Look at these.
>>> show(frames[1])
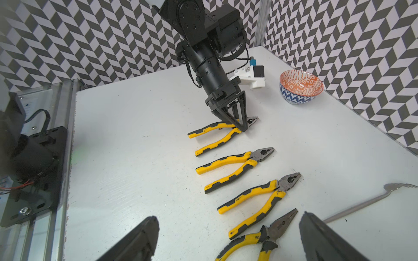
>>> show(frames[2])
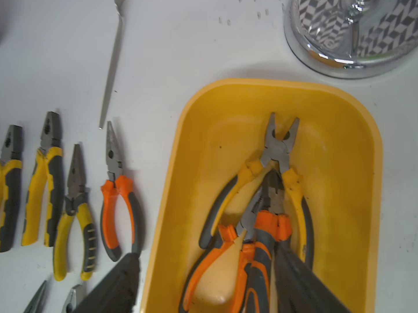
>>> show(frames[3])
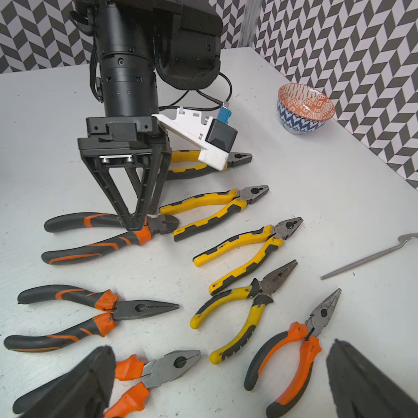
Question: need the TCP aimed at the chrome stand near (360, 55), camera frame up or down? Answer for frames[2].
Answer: Up

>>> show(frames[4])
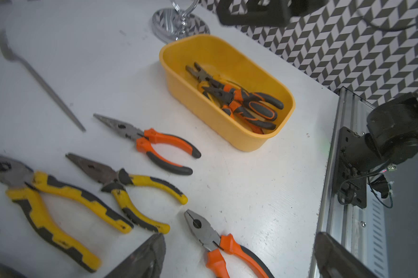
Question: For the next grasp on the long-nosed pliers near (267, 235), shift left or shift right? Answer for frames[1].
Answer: Right

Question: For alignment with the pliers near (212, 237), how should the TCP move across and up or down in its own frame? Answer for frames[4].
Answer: Left 25 millimeters, down 99 millimeters

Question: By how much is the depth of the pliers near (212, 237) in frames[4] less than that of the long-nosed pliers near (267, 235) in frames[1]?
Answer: 32 millimeters

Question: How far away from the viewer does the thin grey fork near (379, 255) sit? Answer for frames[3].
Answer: Approximately 361 millimeters

